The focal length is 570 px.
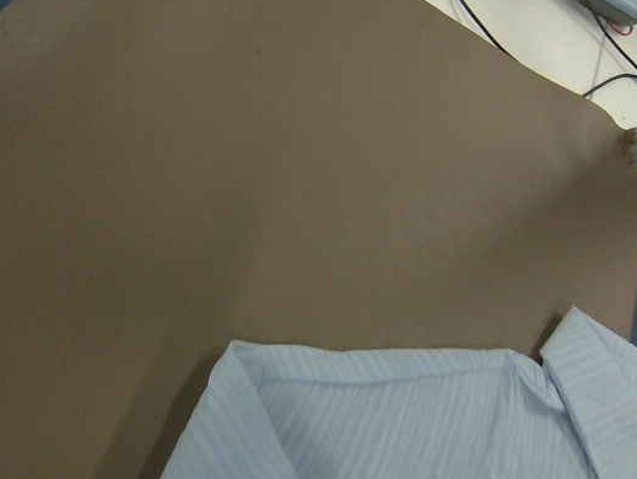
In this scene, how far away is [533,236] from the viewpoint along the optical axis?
1.141ft

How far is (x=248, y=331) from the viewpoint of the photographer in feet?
0.858

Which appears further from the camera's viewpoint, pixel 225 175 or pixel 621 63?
pixel 621 63

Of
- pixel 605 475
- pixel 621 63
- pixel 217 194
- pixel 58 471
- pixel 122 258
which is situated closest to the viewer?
pixel 58 471

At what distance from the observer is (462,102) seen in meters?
0.368

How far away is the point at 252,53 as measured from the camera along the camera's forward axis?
12.64 inches

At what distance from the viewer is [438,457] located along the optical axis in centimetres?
27.2

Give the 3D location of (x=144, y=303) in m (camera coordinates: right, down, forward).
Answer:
(-0.077, 0.028, 0.248)

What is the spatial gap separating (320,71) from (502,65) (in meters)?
0.139

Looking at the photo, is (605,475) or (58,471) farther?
(605,475)

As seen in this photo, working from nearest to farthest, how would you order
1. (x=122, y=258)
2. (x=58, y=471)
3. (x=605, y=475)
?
(x=58, y=471) → (x=122, y=258) → (x=605, y=475)

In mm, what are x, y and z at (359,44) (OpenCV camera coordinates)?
(25, -120, 354)

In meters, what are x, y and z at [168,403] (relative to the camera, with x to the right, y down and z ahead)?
(-0.063, 0.069, 0.237)

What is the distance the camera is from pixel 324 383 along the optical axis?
26.6cm

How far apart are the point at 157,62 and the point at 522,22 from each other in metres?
0.436

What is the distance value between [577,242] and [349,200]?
0.153 m

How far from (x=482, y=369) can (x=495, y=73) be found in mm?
203

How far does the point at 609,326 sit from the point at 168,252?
0.259 m

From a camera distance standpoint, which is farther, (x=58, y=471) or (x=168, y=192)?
(x=168, y=192)

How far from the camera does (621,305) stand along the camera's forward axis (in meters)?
0.354

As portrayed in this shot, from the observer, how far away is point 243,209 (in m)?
0.284

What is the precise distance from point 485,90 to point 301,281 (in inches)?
7.66

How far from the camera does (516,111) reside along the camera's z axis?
38.3 cm
